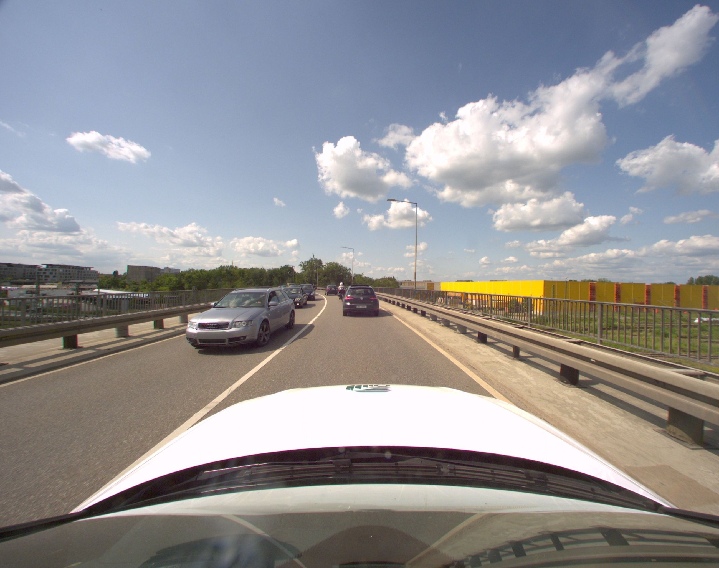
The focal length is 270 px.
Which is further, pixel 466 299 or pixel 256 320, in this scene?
pixel 466 299

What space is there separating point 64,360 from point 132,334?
104 inches

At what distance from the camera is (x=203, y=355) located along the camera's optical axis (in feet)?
19.8

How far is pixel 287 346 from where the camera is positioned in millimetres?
6769

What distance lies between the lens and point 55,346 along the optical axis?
6.41 metres

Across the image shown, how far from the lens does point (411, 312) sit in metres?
13.1

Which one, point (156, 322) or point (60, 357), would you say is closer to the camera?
point (60, 357)

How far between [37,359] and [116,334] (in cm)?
266

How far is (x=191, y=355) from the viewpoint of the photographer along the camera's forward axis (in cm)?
606

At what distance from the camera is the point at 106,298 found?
997cm

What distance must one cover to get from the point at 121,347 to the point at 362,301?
792cm

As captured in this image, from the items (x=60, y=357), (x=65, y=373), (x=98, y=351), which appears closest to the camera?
(x=65, y=373)

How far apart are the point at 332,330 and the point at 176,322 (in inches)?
251

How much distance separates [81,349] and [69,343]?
37.1 inches

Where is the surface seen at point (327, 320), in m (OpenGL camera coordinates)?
(-1.57, -1.61, -11.49)

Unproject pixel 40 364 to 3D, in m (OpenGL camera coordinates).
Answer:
(-6.25, -1.55, -5.19)

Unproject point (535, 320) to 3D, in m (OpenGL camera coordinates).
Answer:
(5.35, -1.17, -8.41)

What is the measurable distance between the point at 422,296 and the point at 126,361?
17704 mm

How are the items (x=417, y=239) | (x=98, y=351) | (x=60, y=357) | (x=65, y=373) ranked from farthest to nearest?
(x=417, y=239), (x=98, y=351), (x=60, y=357), (x=65, y=373)

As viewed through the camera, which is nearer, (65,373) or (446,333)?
(65,373)

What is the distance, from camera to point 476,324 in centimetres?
615

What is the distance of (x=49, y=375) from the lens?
4.86 meters

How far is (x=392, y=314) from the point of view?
13.2m
